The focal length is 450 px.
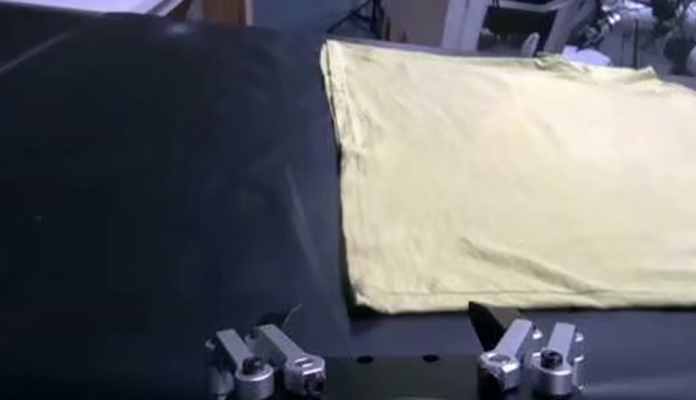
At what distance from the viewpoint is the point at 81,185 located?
13.04 inches

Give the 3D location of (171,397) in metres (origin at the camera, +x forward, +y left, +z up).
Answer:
(0.213, 0.082, -0.093)

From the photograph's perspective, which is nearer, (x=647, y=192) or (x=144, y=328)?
(x=144, y=328)

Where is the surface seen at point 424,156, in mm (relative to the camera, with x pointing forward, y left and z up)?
(426, -73, 41)

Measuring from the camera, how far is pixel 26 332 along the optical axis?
9.11 inches

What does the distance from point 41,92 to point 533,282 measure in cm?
46.1

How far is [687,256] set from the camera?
1.146ft

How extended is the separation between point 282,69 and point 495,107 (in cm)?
26.3

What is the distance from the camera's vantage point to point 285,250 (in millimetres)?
304

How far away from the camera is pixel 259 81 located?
1.715 feet

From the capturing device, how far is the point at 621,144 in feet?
1.65

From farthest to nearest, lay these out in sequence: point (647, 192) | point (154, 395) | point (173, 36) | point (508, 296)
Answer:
point (173, 36)
point (647, 192)
point (508, 296)
point (154, 395)

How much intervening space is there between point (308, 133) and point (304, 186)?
0.298ft

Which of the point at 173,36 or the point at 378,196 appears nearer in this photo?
the point at 378,196

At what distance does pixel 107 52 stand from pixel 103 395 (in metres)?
0.44

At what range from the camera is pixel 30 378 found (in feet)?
0.70

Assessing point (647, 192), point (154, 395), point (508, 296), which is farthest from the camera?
point (647, 192)

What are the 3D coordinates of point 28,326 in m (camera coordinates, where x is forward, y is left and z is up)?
(0.234, 0.162, -0.064)

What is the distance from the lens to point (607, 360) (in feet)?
0.85

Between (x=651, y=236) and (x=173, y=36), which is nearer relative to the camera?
(x=651, y=236)

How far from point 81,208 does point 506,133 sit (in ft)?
1.32

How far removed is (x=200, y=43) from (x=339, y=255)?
1.355 feet

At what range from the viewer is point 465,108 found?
1.712 feet
